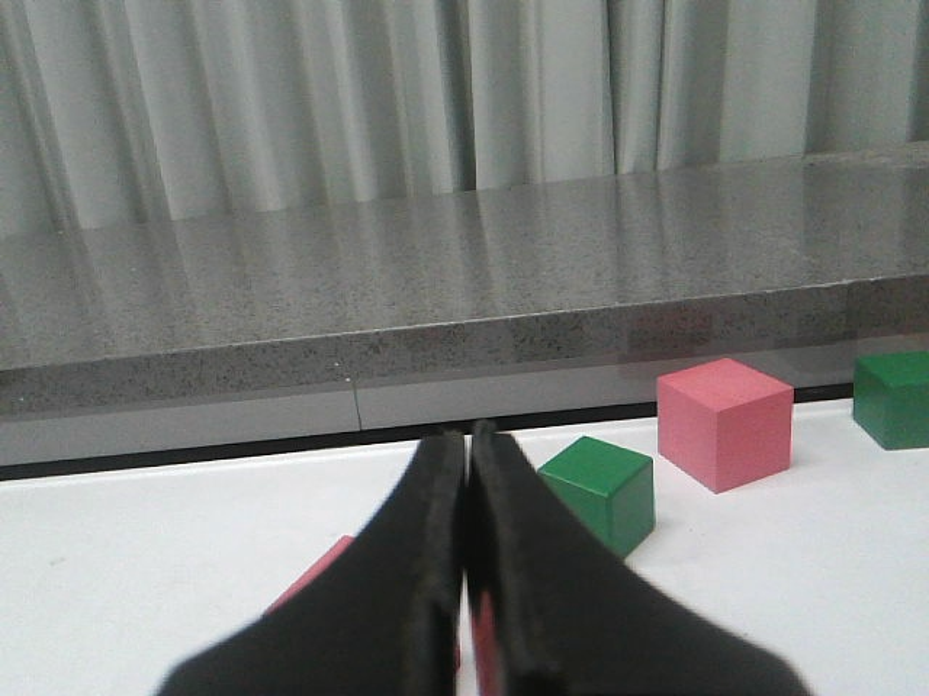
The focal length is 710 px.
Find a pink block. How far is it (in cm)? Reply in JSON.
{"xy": [723, 412], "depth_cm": 44.7}
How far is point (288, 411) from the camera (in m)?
0.572
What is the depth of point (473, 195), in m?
1.123
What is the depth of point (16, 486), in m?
0.580
